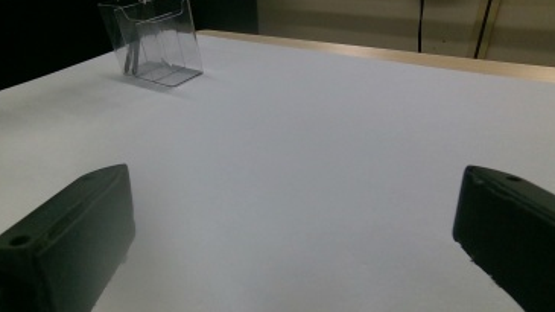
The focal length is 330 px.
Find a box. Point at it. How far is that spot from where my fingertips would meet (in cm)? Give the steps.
Where the fingertips would meet: pixel (288, 172), depth ≈ 11.2 cm
Box: pixel (152, 40), depth ≈ 40.6 cm
Forward = object depth - fingertip depth = 40.6 - 11.2 = 29.4 cm
Right of the fingertips ≈ -14.4 cm
Down from the fingertips ≈ -14.6 cm
Total distance = sqrt(forward^2 + right^2 + down^2) = sqrt(29.4^2 + (-14.4)^2 + (-14.6)^2) = 35.8 cm
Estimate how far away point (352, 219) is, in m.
0.215
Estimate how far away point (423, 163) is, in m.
0.252
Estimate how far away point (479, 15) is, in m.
1.220
